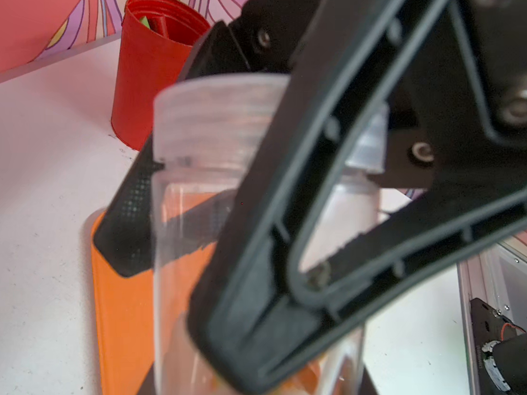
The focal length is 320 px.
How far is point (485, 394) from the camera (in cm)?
39.2
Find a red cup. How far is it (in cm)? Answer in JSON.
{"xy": [181, 22], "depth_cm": 41.3}
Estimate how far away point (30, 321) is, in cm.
27.1
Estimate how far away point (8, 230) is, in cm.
31.0
